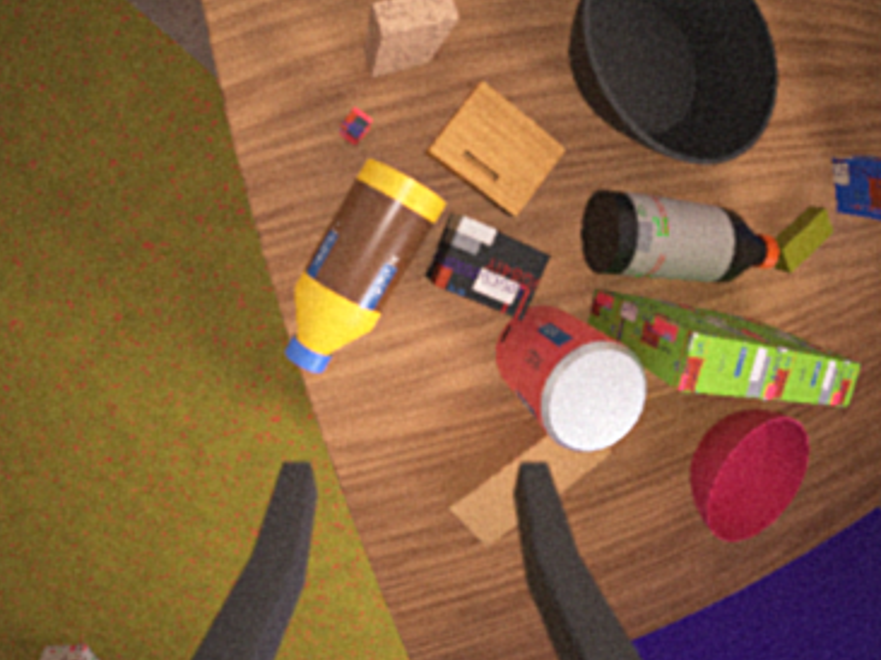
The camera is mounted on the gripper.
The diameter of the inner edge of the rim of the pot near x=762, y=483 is 14 centimetres.
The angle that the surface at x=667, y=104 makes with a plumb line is 90°.
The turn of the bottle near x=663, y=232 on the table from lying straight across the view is 2°.
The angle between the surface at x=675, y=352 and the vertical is 1°.
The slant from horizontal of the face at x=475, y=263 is 0°.
